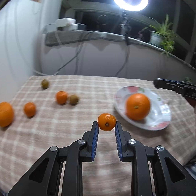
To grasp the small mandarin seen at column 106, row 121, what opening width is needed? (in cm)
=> Probably around 2.3 centimetres.
